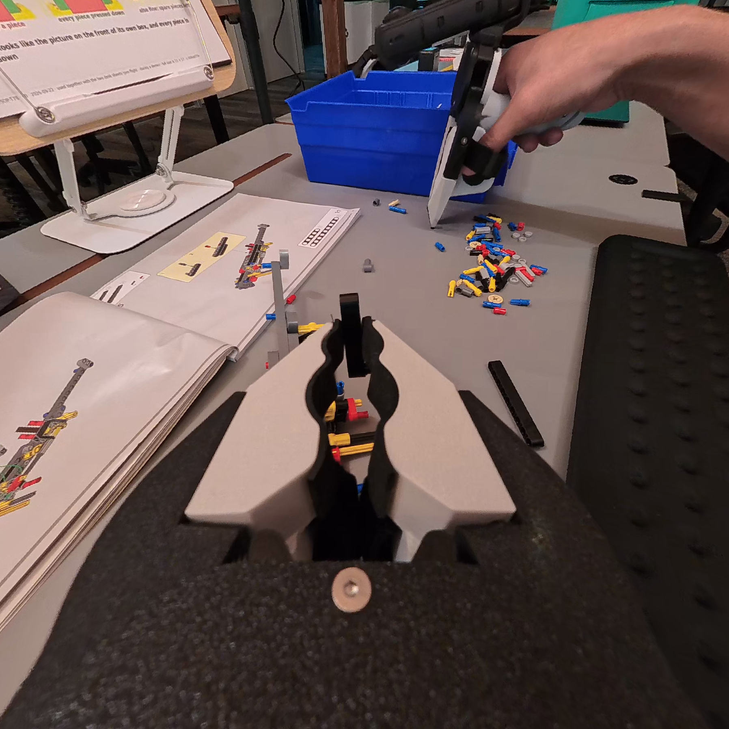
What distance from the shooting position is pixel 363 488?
0.639 ft

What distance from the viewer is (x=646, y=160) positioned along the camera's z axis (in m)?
0.511

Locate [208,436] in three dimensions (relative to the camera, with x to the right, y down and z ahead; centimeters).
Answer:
(-3.9, 1.8, 8.0)

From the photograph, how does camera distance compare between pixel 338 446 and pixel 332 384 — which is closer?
pixel 332 384

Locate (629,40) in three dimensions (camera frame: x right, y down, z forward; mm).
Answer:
(195, -238, 244)

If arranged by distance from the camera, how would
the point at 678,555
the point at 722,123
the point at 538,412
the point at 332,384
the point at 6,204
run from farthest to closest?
the point at 6,204 → the point at 722,123 → the point at 538,412 → the point at 678,555 → the point at 332,384

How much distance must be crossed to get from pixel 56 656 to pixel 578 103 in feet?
1.342

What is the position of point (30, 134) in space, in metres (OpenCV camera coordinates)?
(-0.296, -0.203, 0.280)

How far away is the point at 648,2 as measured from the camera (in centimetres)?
82.0

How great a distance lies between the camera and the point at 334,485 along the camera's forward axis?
0.196m

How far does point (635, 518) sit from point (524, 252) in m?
0.277

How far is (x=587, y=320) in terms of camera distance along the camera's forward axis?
28.6cm

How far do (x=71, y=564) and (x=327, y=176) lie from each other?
1.668ft

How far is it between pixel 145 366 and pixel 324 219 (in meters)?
0.274

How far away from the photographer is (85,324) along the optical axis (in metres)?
0.275

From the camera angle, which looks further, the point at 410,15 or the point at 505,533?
the point at 410,15

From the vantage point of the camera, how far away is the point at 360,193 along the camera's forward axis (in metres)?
0.467

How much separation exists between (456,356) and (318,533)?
162mm

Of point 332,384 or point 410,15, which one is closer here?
point 332,384

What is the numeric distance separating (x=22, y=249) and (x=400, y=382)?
551 millimetres

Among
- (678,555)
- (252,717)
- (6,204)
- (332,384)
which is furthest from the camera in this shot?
(6,204)

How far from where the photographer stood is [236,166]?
559mm

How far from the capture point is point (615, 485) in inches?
6.90
